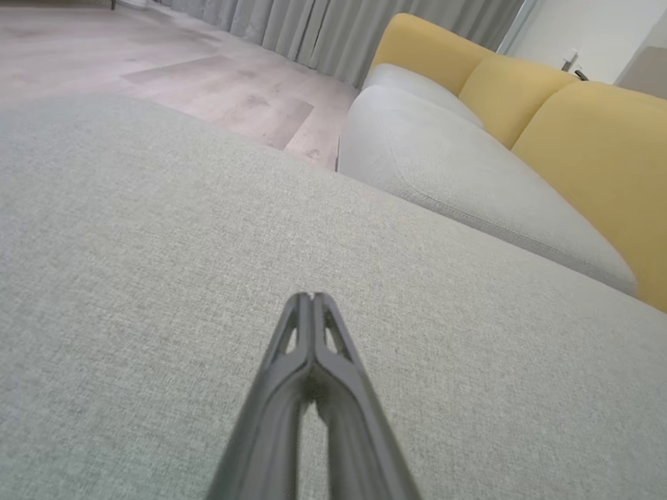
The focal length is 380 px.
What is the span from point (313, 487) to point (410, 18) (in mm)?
3016

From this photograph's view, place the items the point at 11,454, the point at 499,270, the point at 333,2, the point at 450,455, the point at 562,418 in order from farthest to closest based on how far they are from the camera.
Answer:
the point at 333,2, the point at 499,270, the point at 562,418, the point at 450,455, the point at 11,454

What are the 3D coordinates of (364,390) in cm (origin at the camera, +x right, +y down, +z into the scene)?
(0.6, 2.7, 7.1)

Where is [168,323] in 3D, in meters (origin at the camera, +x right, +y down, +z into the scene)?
(-0.080, 0.036, 0.176)

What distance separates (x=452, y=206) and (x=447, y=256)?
1.091 ft

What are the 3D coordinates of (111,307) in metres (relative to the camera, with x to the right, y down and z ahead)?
(-0.105, 0.027, 0.171)

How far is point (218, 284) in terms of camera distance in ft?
0.68

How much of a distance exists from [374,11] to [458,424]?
368.6 centimetres

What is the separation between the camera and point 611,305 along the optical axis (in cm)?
41.4

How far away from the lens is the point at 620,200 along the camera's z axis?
3.105 ft

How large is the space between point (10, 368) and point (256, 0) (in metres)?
3.83

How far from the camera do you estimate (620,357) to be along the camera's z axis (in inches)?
12.29

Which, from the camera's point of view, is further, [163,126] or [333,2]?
[333,2]

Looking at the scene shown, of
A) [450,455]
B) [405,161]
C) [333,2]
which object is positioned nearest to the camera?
[450,455]

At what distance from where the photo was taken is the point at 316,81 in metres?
3.00

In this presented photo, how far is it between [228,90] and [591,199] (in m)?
1.62

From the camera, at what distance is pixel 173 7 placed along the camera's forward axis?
3.29 meters

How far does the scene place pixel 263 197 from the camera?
0.31m

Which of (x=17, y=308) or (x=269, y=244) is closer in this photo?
(x=17, y=308)

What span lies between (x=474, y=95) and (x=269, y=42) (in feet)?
6.55

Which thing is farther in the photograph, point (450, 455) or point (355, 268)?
point (355, 268)

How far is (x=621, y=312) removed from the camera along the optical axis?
0.41m

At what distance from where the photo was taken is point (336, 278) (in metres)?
0.25
